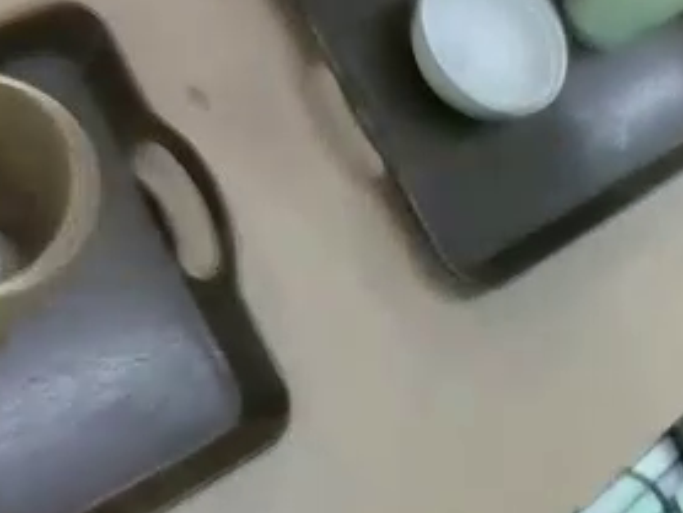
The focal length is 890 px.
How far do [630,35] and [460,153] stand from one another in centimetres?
19.5

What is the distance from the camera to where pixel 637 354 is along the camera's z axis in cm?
63.0

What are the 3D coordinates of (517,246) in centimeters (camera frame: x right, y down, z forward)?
(11.9, -0.7, 59.7)

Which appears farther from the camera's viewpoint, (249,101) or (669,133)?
(669,133)

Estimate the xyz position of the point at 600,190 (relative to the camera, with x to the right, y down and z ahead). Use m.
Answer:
(0.193, -0.051, 0.647)

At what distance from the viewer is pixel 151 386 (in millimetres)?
481

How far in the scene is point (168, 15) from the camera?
54.8 cm

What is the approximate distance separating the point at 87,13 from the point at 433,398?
1.037ft

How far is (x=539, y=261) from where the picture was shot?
0.58 metres

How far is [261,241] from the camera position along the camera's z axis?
534mm

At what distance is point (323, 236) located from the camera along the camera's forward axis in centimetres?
55.1

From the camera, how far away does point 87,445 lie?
459 mm

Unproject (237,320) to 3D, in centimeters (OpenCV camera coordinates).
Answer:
(-5.9, 3.5, 49.7)

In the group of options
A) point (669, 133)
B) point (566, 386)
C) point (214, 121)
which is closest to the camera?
point (214, 121)

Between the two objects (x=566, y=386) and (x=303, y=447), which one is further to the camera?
(x=566, y=386)

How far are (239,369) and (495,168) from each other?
0.769ft

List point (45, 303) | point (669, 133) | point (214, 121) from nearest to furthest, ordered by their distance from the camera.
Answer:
1. point (45, 303)
2. point (214, 121)
3. point (669, 133)

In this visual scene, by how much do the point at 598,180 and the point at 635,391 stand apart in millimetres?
160

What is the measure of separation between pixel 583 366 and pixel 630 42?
28.4cm

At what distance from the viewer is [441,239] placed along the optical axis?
57.9cm

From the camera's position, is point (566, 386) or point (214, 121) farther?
point (566, 386)

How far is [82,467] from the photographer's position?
0.45 metres

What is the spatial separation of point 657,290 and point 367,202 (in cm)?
24.7
